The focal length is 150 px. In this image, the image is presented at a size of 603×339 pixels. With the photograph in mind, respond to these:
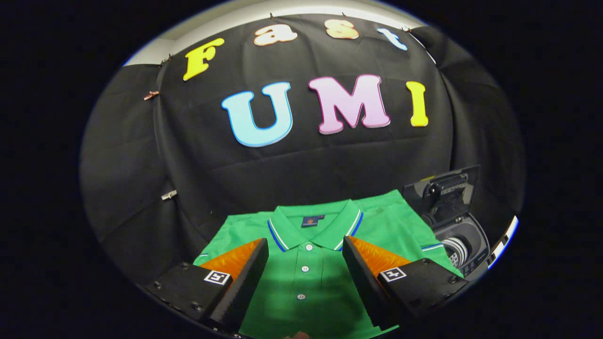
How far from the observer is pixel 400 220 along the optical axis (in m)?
0.194

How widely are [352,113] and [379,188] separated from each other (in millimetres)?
468

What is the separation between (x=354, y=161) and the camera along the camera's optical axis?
714 mm

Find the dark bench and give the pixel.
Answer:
(141, 245)

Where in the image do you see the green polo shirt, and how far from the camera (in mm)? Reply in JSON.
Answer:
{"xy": [310, 263], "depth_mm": 168}

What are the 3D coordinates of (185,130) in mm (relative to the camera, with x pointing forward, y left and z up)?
(583, 614, 271)

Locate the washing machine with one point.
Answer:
(455, 235)

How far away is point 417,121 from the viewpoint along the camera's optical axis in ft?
2.026

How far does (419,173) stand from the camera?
0.732 m

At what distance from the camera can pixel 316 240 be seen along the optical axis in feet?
0.650

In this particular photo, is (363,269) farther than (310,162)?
No

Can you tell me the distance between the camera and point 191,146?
0.624 metres

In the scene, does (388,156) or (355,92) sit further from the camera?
(388,156)

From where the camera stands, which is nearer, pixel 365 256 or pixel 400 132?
pixel 365 256

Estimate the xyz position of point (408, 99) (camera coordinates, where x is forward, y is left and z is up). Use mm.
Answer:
(572, -545, 460)

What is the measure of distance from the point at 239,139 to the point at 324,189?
492mm

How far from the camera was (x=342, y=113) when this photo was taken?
2.055 feet

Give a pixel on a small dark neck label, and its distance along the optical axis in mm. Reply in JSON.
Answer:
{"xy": [312, 221], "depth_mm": 252}

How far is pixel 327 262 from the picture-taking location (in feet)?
0.540

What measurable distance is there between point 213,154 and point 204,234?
57.7 cm

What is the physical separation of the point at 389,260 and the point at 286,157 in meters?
0.646
